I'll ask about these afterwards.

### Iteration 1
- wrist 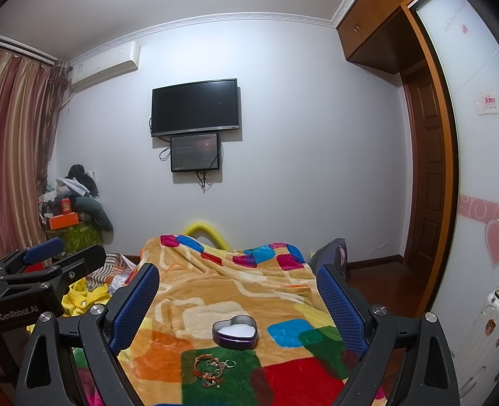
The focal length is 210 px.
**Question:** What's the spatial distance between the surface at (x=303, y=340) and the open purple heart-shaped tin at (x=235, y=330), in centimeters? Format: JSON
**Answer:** {"result_cm": 15.5}

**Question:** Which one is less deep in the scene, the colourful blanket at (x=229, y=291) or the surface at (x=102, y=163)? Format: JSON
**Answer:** {"result": "colourful blanket at (x=229, y=291)"}

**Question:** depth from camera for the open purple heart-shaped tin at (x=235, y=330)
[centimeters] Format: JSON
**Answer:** {"result_cm": 40.0}

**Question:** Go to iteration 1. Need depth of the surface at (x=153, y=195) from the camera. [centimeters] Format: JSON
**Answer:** {"result_cm": 165.8}


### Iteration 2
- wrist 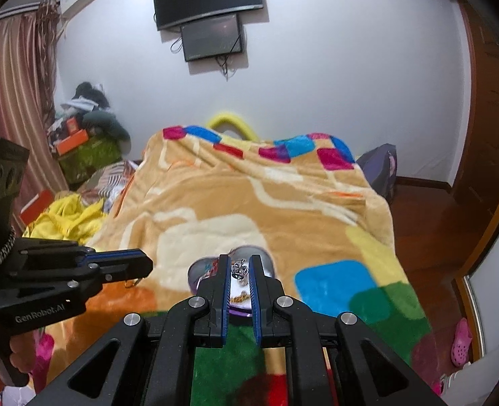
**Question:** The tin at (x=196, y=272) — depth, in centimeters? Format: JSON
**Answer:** {"result_cm": 22.9}

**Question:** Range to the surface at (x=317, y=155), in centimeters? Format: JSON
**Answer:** {"result_cm": 66.3}

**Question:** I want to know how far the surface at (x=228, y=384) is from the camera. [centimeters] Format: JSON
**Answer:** {"result_cm": 13.5}

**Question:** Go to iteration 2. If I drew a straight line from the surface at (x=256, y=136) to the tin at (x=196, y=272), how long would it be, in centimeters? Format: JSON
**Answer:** {"result_cm": 133.6}

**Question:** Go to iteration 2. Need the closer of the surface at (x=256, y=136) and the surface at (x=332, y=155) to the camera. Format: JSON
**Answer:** {"result": "surface at (x=332, y=155)"}

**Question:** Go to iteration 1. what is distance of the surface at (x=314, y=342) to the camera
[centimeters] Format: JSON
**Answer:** {"result_cm": 36.2}

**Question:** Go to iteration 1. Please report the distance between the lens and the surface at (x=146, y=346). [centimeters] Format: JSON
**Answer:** {"result_cm": 29.6}

